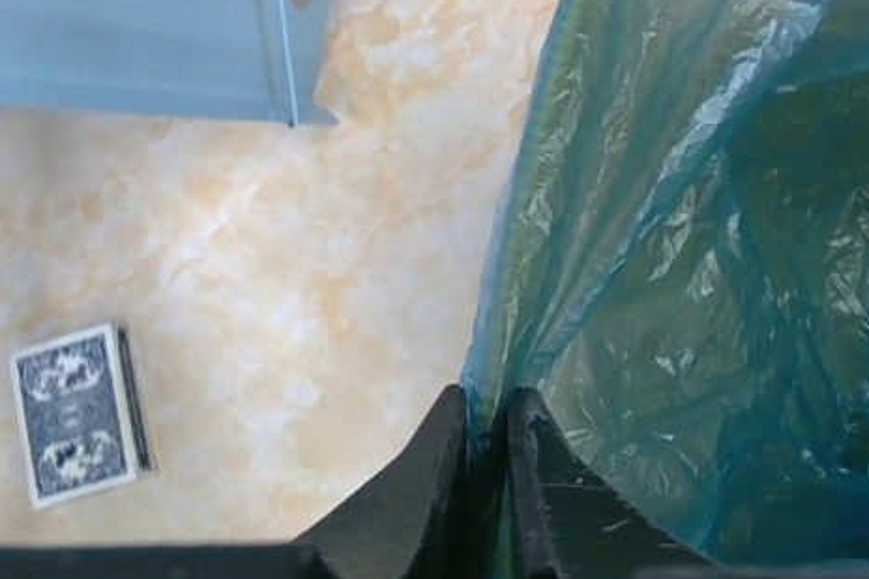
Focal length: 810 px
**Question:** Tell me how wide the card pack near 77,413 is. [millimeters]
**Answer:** Around 69 mm, I'd say.

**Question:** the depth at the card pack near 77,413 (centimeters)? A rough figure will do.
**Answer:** About 45 cm.

